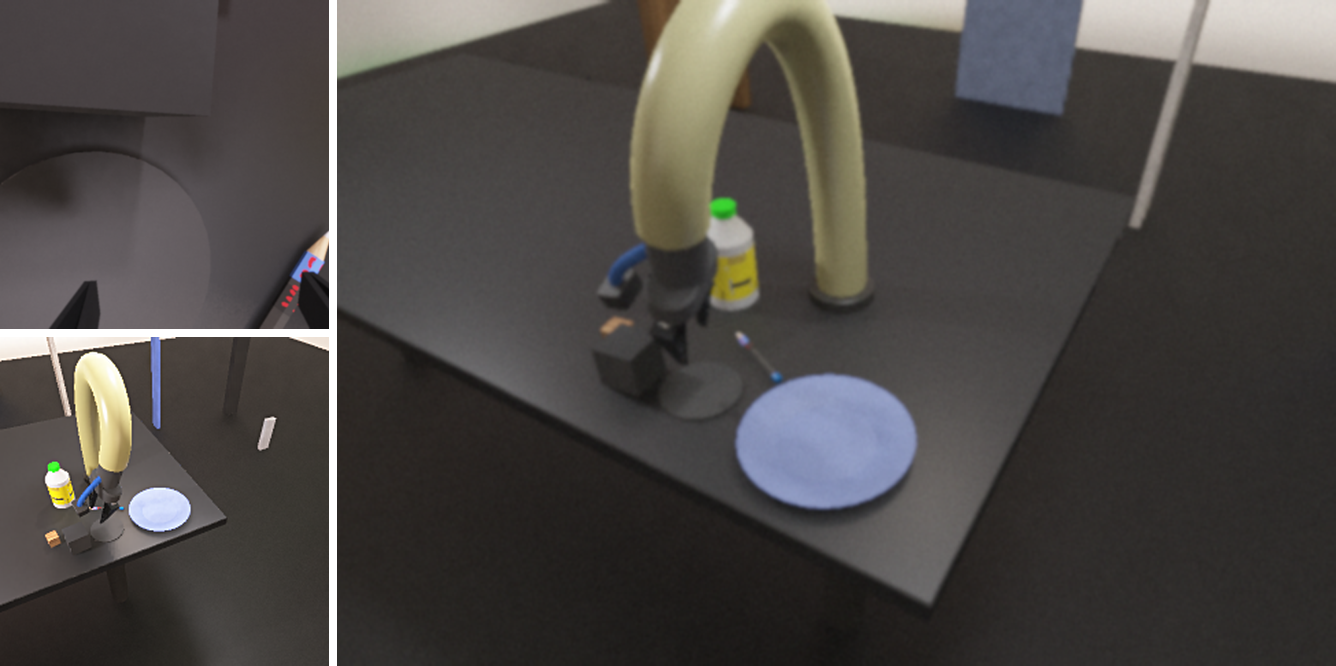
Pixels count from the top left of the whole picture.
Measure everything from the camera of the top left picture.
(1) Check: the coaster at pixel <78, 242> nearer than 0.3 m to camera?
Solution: yes
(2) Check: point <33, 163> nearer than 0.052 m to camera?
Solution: no
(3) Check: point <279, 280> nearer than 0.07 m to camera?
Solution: no
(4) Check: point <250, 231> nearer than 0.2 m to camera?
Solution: yes
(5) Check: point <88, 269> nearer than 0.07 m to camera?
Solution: no
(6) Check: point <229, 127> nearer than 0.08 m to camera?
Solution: no
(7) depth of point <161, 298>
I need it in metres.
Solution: 0.139 m
